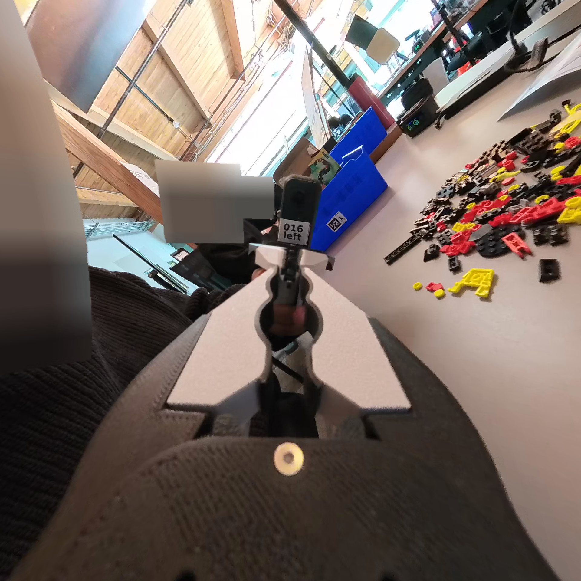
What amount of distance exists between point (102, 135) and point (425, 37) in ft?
12.013

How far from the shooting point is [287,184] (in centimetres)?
28.0

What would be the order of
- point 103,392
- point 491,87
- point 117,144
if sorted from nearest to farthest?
point 103,392, point 491,87, point 117,144

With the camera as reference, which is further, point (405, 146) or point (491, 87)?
point (405, 146)

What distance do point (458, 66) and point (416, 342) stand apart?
3321 millimetres

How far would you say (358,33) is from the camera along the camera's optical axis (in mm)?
2170

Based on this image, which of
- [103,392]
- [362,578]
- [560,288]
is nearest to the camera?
[362,578]

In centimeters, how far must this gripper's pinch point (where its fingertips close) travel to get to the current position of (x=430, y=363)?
12.7

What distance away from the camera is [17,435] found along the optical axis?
15.4 centimetres

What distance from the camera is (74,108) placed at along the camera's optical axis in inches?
80.91

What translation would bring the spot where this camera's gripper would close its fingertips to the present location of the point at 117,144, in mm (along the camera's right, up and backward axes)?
(-2718, 2276, -3671)

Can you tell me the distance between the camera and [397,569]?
0.038m

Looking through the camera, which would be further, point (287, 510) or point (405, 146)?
point (405, 146)

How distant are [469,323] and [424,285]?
0.071 metres

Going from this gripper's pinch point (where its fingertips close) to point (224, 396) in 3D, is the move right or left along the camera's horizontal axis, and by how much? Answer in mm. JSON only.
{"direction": "left", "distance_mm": 18}

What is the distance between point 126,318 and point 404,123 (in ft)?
2.499

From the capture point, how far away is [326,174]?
0.626 meters

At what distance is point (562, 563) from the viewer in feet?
0.287

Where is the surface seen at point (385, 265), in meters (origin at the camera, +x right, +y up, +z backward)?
(0.127, 0.033, -0.323)

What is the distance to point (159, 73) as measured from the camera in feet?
12.062

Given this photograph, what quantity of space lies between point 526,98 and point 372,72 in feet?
18.039

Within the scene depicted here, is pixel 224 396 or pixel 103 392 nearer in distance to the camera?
pixel 224 396

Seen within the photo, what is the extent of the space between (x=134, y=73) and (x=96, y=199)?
1.876 m

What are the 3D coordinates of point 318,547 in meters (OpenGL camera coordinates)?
(0.004, -0.041, -0.039)

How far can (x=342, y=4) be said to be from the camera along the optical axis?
4.852m

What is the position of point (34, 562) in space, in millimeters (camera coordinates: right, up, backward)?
(-42, -45, -41)

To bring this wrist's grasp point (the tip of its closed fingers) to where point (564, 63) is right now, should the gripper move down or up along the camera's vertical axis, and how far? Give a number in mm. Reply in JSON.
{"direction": "up", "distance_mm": 236}
